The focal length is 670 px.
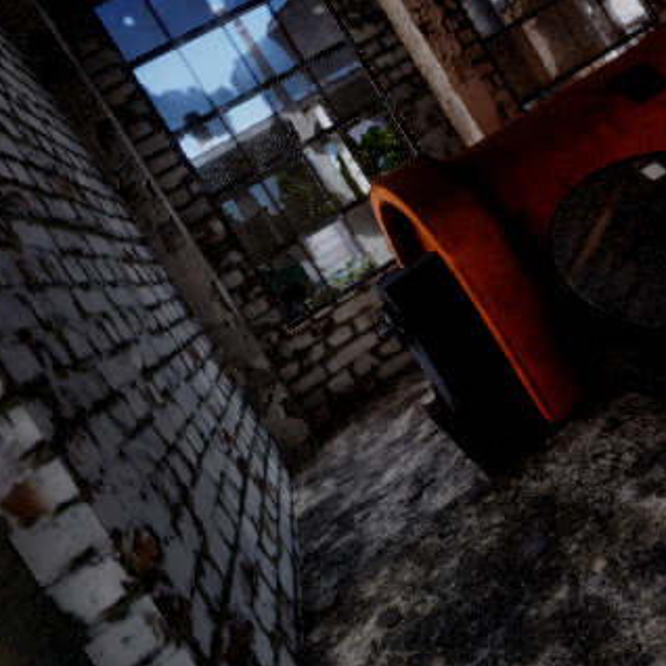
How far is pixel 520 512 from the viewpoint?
4.47 metres

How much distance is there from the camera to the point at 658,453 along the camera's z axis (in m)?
4.01

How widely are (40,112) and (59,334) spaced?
13.1 ft

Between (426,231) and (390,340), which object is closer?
(426,231)

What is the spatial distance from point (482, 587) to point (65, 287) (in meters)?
3.06

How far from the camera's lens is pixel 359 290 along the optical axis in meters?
9.38

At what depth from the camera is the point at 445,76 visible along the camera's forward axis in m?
8.42

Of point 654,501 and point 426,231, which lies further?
point 426,231

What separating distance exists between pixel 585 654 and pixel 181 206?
7.42m

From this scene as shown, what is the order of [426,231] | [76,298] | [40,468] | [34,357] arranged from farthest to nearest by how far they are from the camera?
[426,231] → [76,298] → [34,357] → [40,468]

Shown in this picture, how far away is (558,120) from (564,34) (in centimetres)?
3050

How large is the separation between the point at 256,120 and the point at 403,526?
23074 mm

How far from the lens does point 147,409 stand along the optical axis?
457 centimetres

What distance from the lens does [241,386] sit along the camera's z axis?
8.60 metres

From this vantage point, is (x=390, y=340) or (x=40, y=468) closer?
(x=40, y=468)

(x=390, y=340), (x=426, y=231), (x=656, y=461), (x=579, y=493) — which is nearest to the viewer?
(x=656, y=461)

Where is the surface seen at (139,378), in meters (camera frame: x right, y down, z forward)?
(-1.23, 0.24, 4.79)

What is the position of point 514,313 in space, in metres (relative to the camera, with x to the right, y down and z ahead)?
(1.34, -0.16, 4.81)

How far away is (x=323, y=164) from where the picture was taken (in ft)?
58.1

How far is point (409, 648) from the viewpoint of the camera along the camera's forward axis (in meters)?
4.03

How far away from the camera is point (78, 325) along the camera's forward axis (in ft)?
13.9

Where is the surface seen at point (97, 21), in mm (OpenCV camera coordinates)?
(-3062, -4144, 8840)

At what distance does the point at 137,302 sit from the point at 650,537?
4333mm
